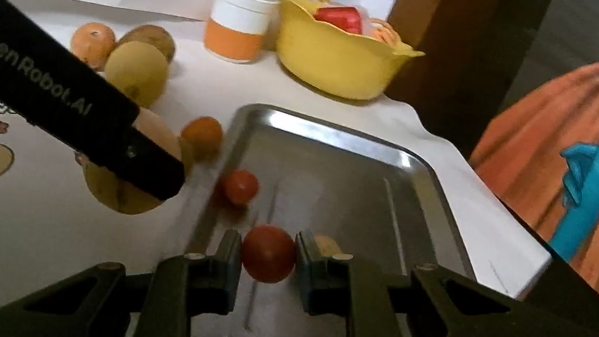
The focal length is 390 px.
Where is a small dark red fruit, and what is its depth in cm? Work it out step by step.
Location: (268, 248)
Edges: (265, 282), (271, 225)
Apparent size = sqrt((271 - 265)^2 + (282 - 225)^2) = 57 px
True size: about 2.2 cm
Depth = focal length * true size / apparent size = 390 * 2.2 / 57 = 15.1 cm
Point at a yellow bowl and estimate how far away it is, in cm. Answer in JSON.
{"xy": [348, 65], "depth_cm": 46.8}
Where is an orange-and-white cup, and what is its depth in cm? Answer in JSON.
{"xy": [242, 14], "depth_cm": 46.4}
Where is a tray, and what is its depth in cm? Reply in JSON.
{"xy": [357, 189], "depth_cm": 32.9}
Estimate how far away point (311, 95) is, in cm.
50.6
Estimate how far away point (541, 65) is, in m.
0.59
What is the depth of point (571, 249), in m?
0.55
